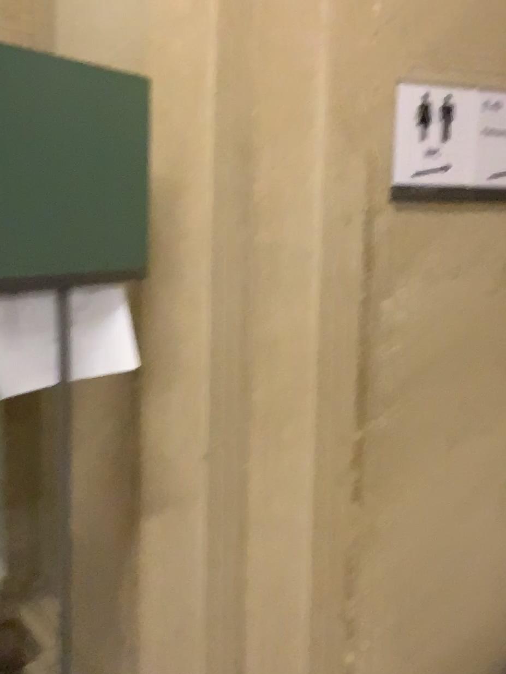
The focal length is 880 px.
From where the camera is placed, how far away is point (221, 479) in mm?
1992

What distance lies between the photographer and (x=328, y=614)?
1.99 meters

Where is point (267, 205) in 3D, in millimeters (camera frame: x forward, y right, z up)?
(1876, 30, 282)

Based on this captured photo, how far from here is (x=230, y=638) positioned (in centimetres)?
204

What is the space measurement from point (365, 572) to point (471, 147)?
964 mm

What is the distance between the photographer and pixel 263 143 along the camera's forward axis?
1.84m

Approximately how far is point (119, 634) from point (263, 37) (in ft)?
4.55

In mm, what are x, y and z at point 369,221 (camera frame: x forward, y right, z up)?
(1833, 241, 241)

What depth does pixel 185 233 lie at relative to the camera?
6.48 ft

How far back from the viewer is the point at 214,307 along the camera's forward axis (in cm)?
197

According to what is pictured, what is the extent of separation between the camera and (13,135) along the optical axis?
4.71 ft

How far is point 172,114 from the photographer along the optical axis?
1.92m

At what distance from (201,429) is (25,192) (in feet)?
2.62

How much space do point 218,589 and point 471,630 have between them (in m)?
0.64

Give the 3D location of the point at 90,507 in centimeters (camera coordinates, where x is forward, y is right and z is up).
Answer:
(222, -41, -43)

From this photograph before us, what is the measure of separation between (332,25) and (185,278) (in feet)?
2.07

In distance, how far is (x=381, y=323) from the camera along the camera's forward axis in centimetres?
187

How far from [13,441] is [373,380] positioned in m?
1.49
